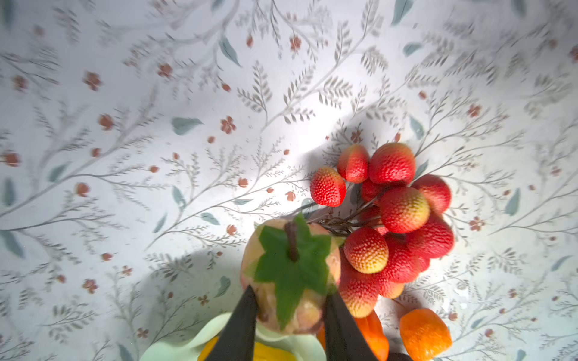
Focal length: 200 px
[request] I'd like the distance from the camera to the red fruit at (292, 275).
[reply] About 3.3 inches
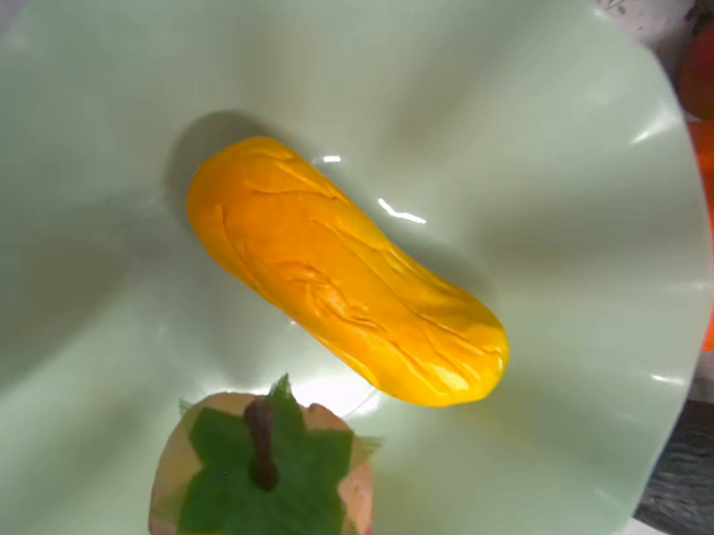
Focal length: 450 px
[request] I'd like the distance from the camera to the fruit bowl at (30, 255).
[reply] About 4.7 inches
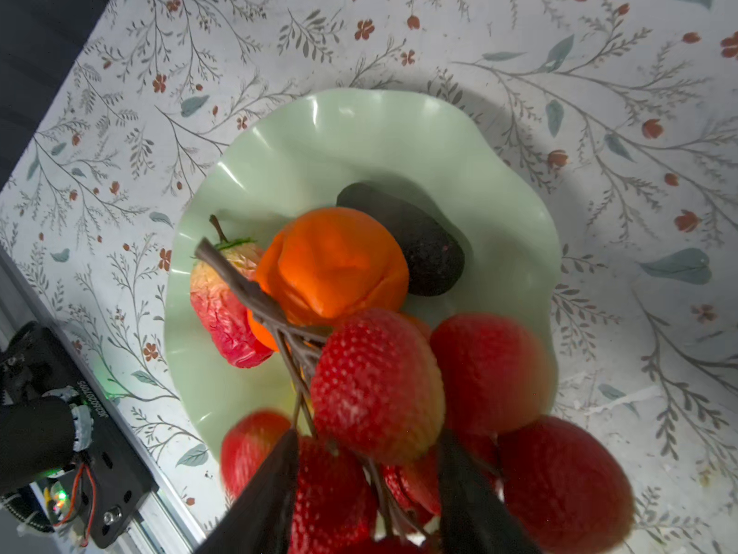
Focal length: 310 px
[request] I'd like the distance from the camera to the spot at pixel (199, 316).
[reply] About 7.5 inches
